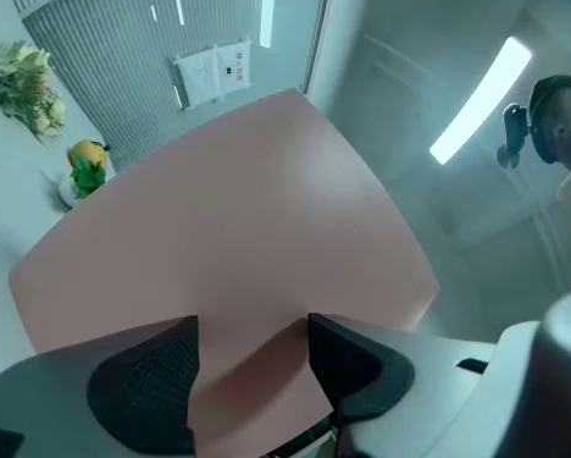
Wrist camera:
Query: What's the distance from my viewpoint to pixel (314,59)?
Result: The camera is separated from pixel (314,59) by 124.7 centimeters.
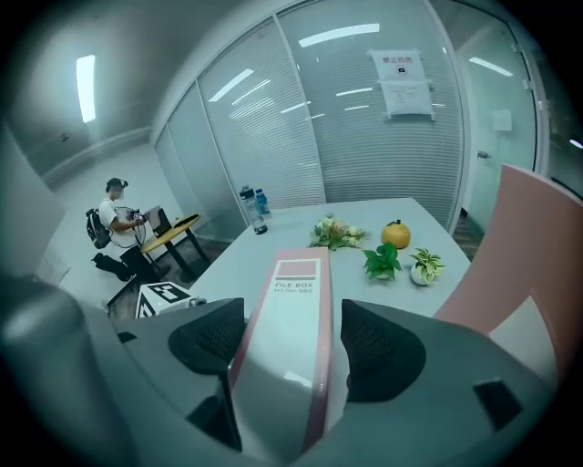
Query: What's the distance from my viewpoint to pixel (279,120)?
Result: The camera is separated from pixel (279,120) by 92.6 centimeters.
